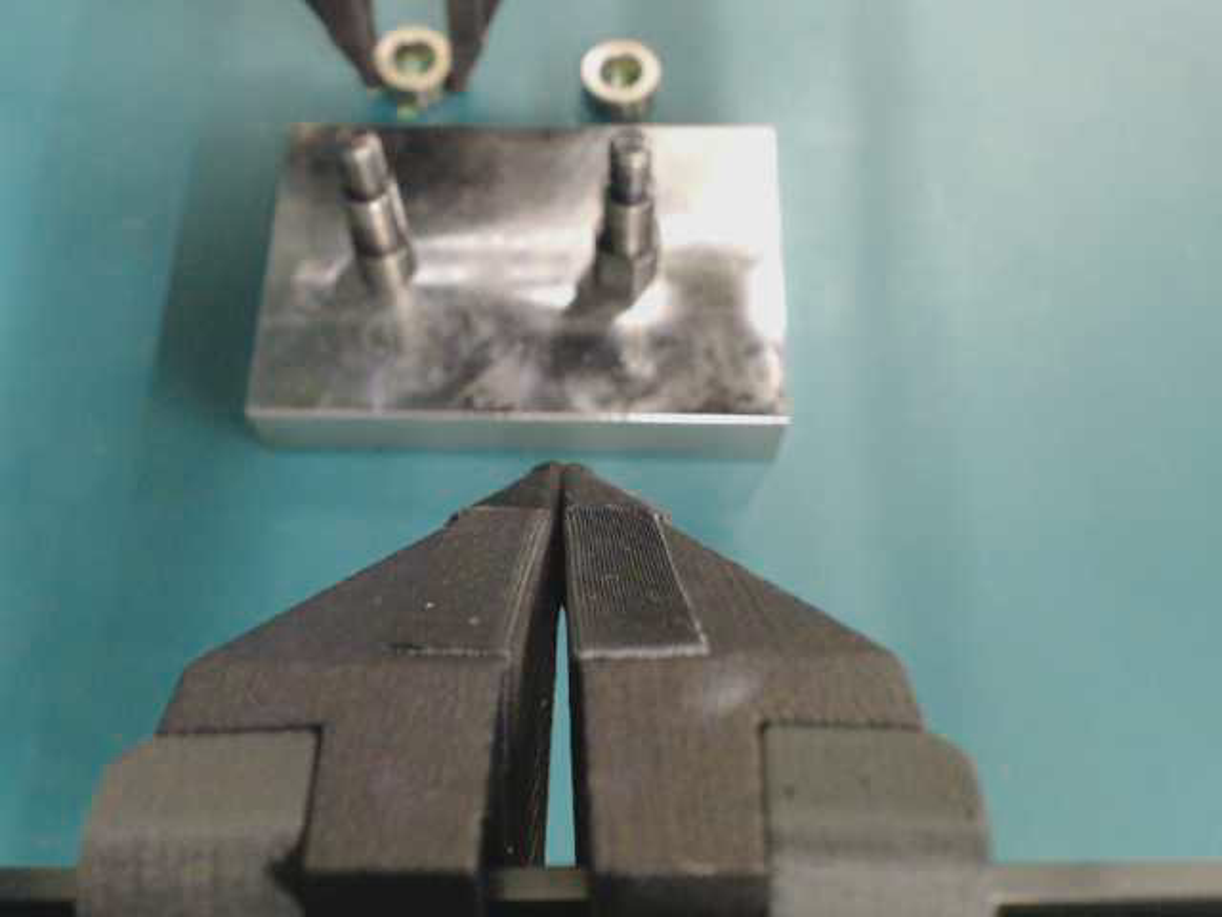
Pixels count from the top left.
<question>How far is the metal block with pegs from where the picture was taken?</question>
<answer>34.3 centimeters</answer>
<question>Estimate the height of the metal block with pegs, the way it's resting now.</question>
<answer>7.3 centimeters</answer>
